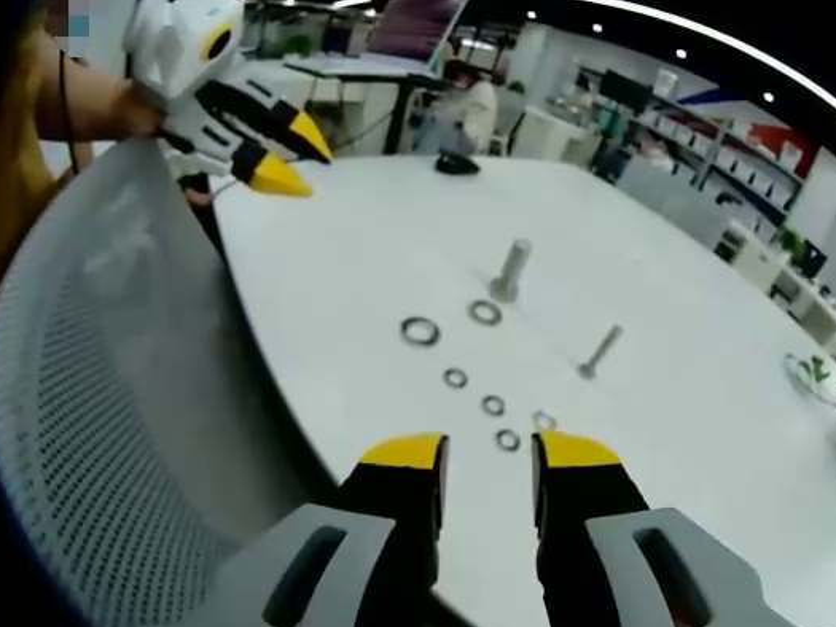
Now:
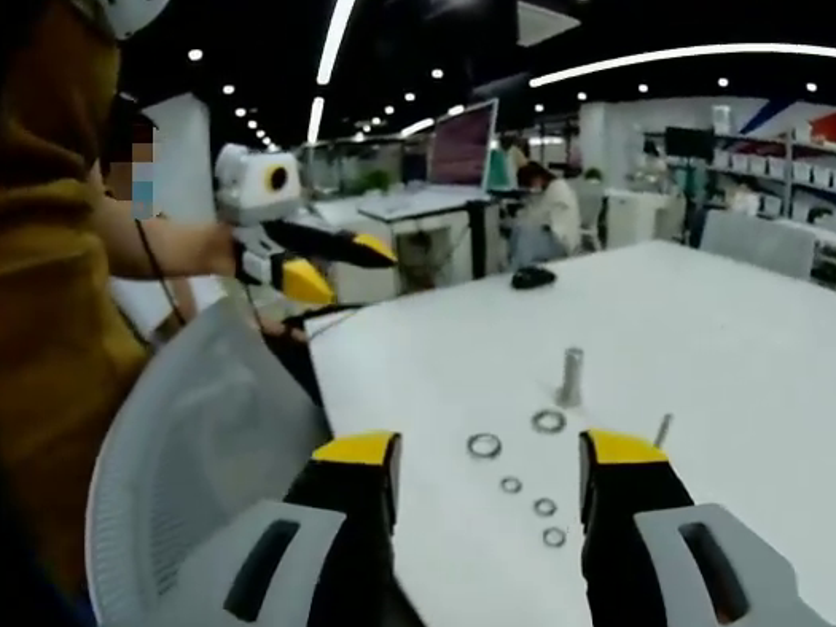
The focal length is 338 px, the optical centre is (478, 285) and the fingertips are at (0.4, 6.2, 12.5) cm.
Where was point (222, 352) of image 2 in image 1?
[129, 195]
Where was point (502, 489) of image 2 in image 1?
[445, 382]
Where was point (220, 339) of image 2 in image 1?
[128, 184]
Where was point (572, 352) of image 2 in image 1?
[521, 245]
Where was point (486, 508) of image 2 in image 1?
[430, 402]
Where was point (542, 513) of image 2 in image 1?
[491, 412]
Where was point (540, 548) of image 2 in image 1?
[493, 451]
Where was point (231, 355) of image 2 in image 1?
[140, 206]
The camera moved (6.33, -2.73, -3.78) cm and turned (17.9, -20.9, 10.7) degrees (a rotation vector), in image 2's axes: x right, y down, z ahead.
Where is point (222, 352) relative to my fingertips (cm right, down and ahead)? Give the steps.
In image 1: (129, 195)
Lens distortion: too large to triangulate
Depth: about 22.5 cm
Right of the camera: about -22.2 cm
Down from the camera: about 5.8 cm
Offset = (right, down, depth) - fingertips = (-22.2, 5.8, 22.5) - (0.4, 6.2, 12.5) = (-22.6, -0.4, 10.0) cm
Between the fingers? no
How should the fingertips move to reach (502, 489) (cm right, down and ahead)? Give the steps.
In image 1: (445, 382)
Lens distortion: large, but it mostly cancels out here
Without the rotation = (445, 382) rotated by (-17.9, 20.9, -10.7) degrees = (611, 514)
Disparity in x = 611 - 502 = 109 px
Pixels from centre = 611 - 478 = 133 px
Depth = (focal length * move right - pixels from centre * move ahead) / disparity = (338 * 6.33 - 133 * (-3.78)) / 109 = (2139.54 - (-502.74)) / 109 = 2642.28 / 109 = 24.2 cm
Right of the camera: about 2.0 cm
Down from the camera: about 16.9 cm
Offset = (right, down, depth) - fingertips = (2.0, 16.9, 24.2) - (0.4, 6.2, 12.5) = (1.6, 10.7, 11.7) cm
Between the fingers? no
